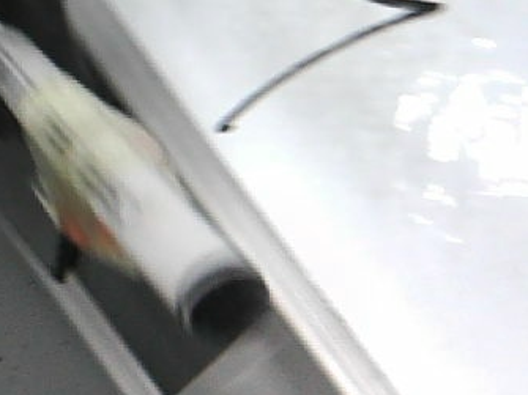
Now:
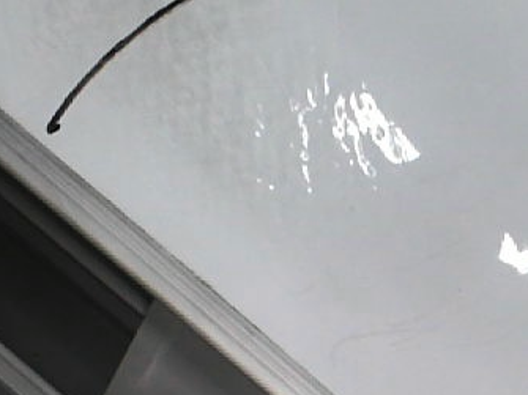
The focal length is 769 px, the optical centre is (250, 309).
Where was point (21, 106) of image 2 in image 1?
[198, 100]
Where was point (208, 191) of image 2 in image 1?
[369, 222]
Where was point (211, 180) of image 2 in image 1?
[375, 212]
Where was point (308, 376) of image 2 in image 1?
out of view
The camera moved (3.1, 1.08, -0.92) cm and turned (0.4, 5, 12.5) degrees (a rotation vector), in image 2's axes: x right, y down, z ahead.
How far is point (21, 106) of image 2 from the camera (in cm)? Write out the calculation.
Match in image 1: (198, 100)
Lens distortion: small
Without the rotation = (198, 100) rotated by (-0.4, -5, -12.5) degrees = (87, 127)
Shift in x = 87 - 21 = 66 px
Pixels from centre = 87 - 250 = -163 px
Depth = (focal length * move right - pixels from centre * move ahead) / shift = (769 * 3.1 - (-163) * (-0.92)) / 66 = (2383.9 - 149.96) / 66 = 2233.94 / 66 = 33.8 cm
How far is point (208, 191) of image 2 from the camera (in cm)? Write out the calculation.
Match in image 1: (369, 222)
Lens distortion: small
Without the rotation = (369, 222) rotated by (-0.4, -5, -12.5) degrees = (281, 212)
Shift in x = 281 - 208 = 73 px
Pixels from centre = 281 - 250 = 31 px
Depth = (focal length * move right - pixels from centre * move ahead) / shift = (769 * 3.1 - 31 * (-0.92)) / 73 = (2383.9 - (-28.52)) / 73 = 2412.42 / 73 = 33.0 cm
